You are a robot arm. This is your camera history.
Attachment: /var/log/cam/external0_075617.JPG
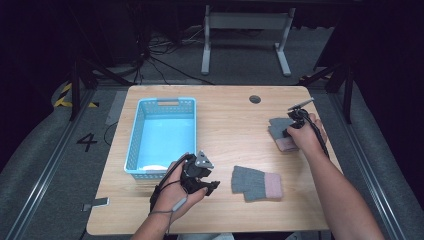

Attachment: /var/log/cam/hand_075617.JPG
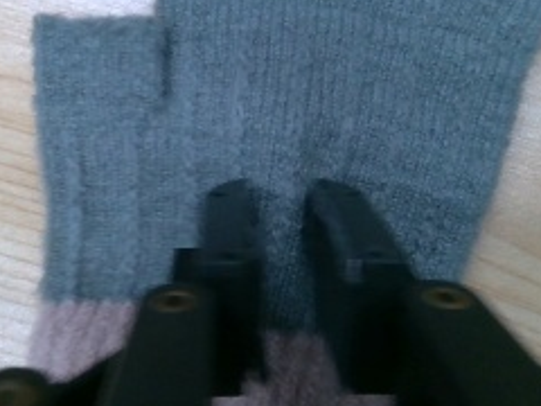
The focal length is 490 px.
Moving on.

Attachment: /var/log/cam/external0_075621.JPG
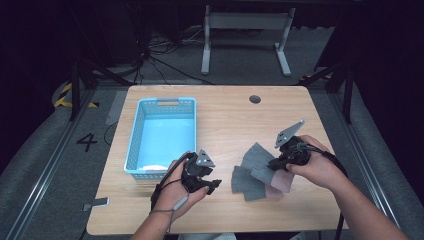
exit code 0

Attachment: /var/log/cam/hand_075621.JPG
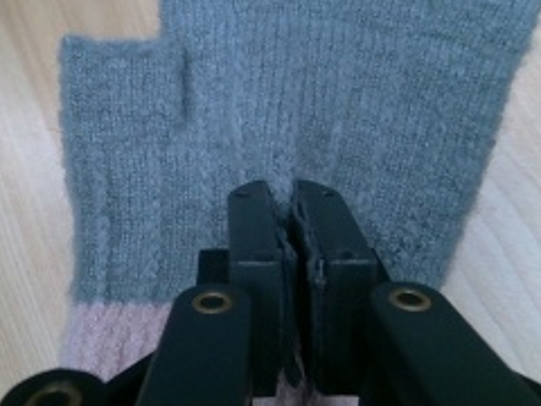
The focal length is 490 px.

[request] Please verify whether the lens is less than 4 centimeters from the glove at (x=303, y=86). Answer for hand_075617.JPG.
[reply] No.
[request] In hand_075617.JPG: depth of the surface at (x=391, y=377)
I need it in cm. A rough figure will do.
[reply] Approximately 8 centimeters.
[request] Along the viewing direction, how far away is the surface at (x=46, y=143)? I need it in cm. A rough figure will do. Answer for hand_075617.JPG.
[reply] Roughly 11 centimeters.
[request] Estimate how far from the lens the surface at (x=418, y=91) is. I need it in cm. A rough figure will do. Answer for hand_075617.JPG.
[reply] The surface at (x=418, y=91) sits about 10 centimeters away.
